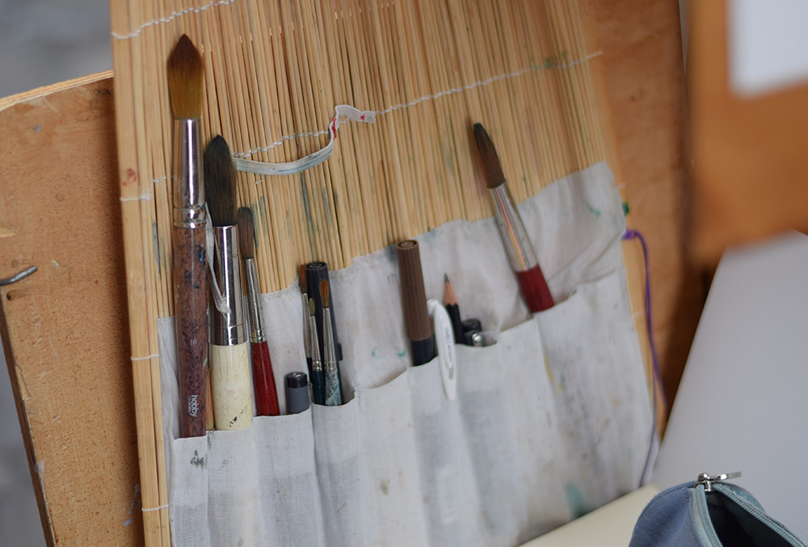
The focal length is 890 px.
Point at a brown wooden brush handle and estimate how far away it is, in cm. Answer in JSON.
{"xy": [191, 327], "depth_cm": 42.4}
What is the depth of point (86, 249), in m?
0.42
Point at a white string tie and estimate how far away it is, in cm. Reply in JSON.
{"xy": [313, 156], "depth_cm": 44.6}
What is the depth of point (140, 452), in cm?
43.1
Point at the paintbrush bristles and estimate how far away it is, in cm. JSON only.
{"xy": [220, 183], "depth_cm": 42.5}
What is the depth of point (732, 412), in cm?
53.7
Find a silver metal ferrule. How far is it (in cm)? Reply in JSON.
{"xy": [229, 289], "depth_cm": 43.1}
